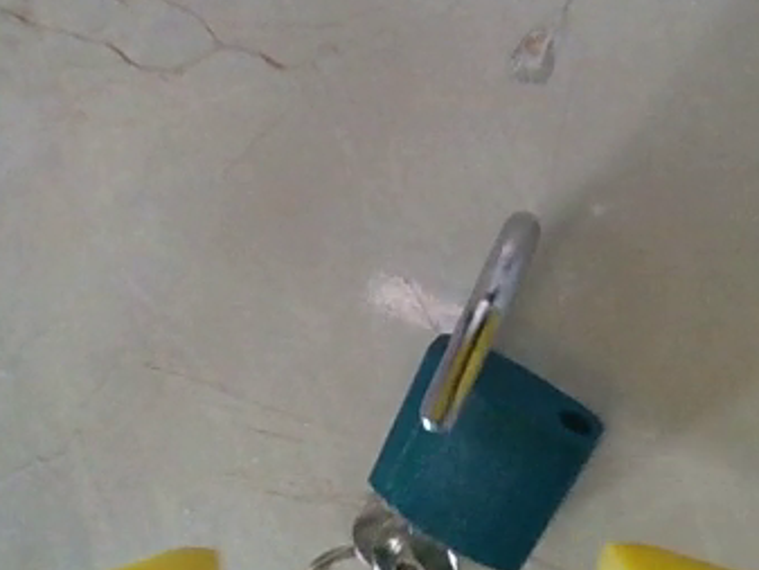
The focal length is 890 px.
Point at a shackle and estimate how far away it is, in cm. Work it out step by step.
Pixel: (483, 314)
Edges: (432, 426), (529, 212)
Size in the image = √((529 − 432)² + (426 − 212)²) = 235 px
Actual size ≈ 3.0 cm
Depth = focal length × actual size ÷ size in the image = 890 × 3.0 ÷ 235 = 11.4 cm
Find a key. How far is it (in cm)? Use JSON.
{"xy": [408, 566], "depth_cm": 13.5}
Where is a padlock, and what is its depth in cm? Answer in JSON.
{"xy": [487, 456], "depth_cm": 11.4}
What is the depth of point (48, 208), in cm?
15.5
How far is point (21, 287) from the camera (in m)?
0.164
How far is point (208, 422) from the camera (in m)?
0.150
